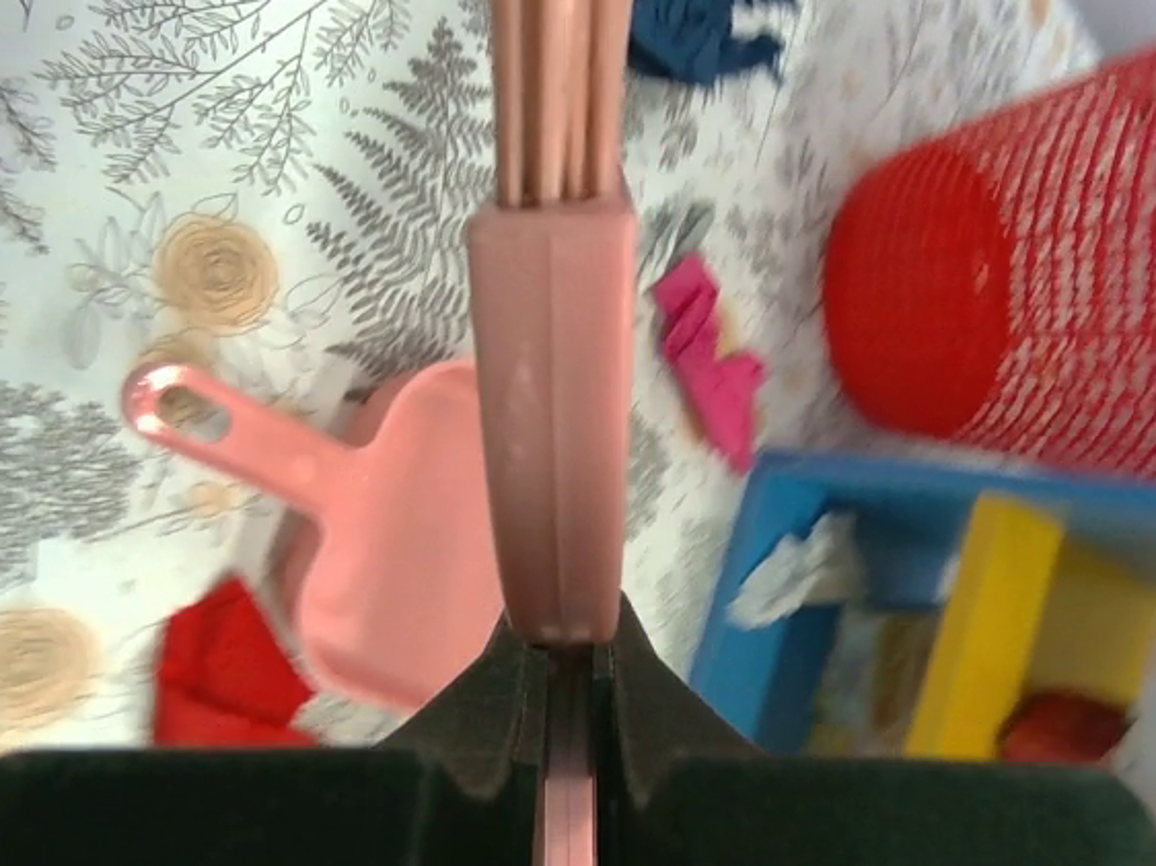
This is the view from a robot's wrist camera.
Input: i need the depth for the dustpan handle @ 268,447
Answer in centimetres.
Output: It's roughly 26.7cm from the lens.
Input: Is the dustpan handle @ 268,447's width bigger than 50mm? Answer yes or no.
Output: No
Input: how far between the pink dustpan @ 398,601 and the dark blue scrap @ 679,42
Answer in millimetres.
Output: About 272mm.
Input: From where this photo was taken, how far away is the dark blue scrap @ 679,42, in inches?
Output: It's about 13.9in away.
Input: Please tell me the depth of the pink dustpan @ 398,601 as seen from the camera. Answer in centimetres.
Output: Looks like 33.6cm.
